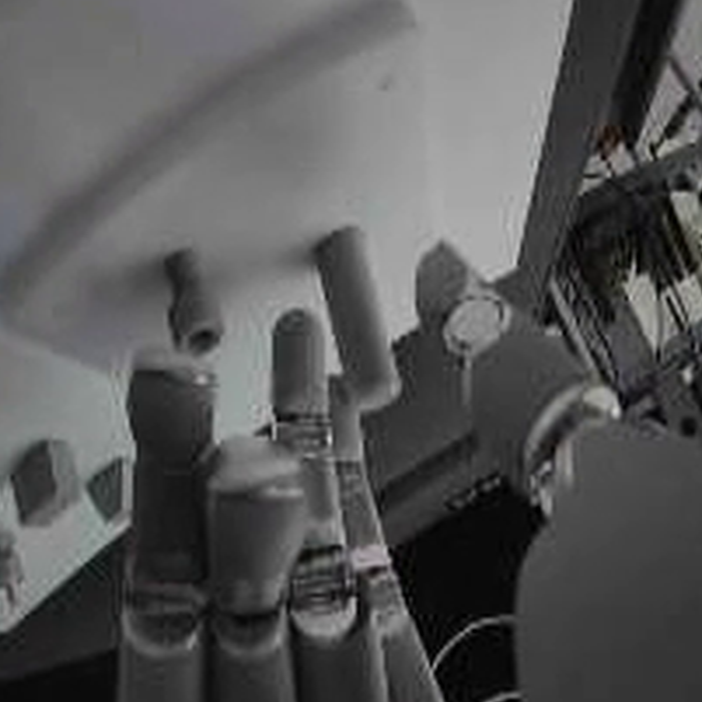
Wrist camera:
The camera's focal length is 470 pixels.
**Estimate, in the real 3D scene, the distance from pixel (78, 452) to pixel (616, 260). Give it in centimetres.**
About 115.0 cm, straight-line.

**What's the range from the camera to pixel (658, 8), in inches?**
It's roughly 24.0 in from the lens.

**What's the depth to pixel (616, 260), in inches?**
About 40.2 in.

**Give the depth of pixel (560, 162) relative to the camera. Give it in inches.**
Close to 7.4 in.

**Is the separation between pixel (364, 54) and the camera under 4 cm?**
no

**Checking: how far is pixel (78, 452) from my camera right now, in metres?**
That's 0.161 m.

